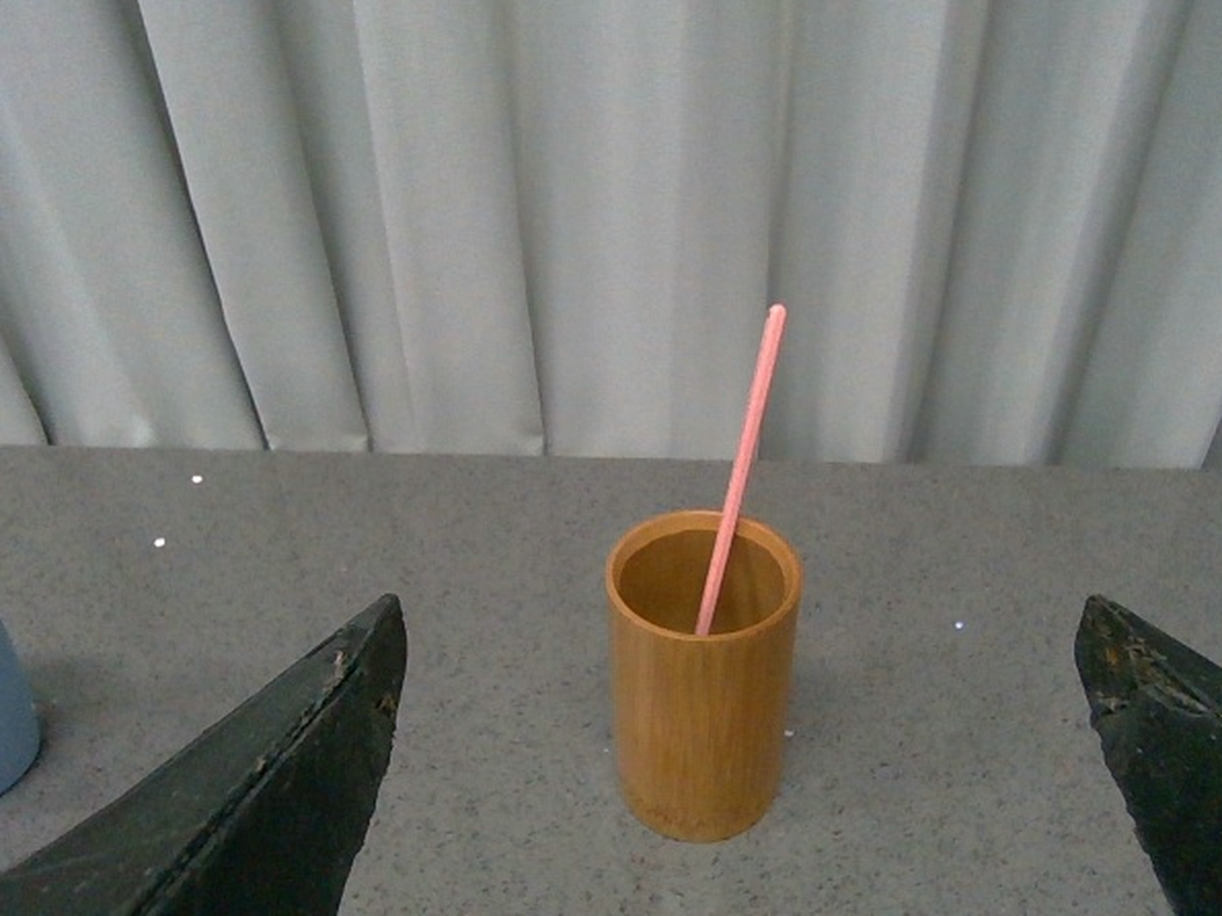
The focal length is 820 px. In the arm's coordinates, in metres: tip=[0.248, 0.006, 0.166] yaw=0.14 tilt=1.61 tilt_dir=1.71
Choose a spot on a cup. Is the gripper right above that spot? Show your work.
Cup: pixel (701, 701)
Going straight down, the gripper lands: below the picture
Gap right in the picture ≈ 0.004 m
Gap up in the picture ≈ 0.159 m
Picture right, in the arm's axes = (cos(yaw), sin(yaw)) = (cos(0.14), sin(0.14)) = (0.990, 0.140)
Picture up, in the arm's axes = (-sin(yaw), cos(yaw)) = (-0.140, 0.990)
Move = gap right · picture right + gap up · picture up = 0.004 · (0.990, 0.140) + 0.159 · (-0.140, 0.990) = (-0.018, 0.158) m
Target = tip + move = (0.248, 0.006) + (-0.018, 0.158) = (0.230, 0.164) m
Distance to move = √((-0.018)² + 0.158²) = 0.159 m
Lined up (within 0.02 m)? 0.159 ≥ 0.02, so no
